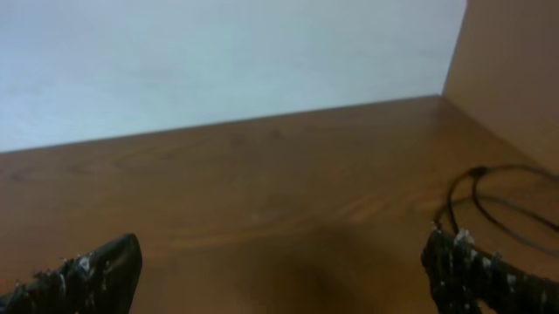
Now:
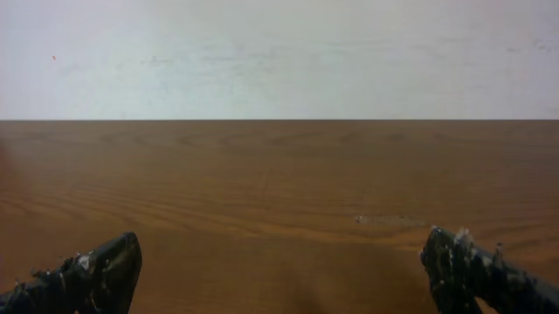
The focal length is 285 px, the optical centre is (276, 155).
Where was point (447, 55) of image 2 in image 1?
[304, 66]
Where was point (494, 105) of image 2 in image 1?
[342, 99]
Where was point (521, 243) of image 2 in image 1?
[352, 214]
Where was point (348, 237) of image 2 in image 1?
[245, 238]
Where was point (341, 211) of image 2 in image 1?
[237, 217]
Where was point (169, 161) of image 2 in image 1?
[67, 200]
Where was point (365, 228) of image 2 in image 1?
[256, 228]
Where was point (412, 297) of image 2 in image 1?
[290, 271]
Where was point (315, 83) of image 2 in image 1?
[200, 97]
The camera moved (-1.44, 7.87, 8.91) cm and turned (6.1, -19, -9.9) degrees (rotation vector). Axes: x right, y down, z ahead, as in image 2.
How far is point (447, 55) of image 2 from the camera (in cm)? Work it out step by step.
In image 1: (304, 66)
Lens distortion: small
Without the rotation = (304, 66) rotated by (-6.1, 19, 9.9) degrees = (418, 106)
Disparity in y = 106 - 55 = 51 px
Pixels from centre = 106 - 155 = -49 px
Depth = (focal length × move down - pixels from centre × move ahead) / disparity = (285 × 7.87 - (-49) × 8.91) / 51 = (2242.95 - (-436.59)) / 51 = 2679.54 / 51 = 52.5 cm
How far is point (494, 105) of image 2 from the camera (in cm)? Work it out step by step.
In image 1: (342, 99)
Lens distortion: small
Without the rotation = (342, 99) rotated by (-6.1, 19, 9.9) degrees = (460, 147)
Disparity in y = 147 - 105 = 42 px
Pixels from centre = 147 - 155 = -8 px
Depth = (focal length × move down - pixels from centre × move ahead) / disparity = (285 × 7.87 - (-8) × 8.91) / 42 = (2242.95 - (-71.28)) / 42 = 2314.23 / 42 = 55.1 cm
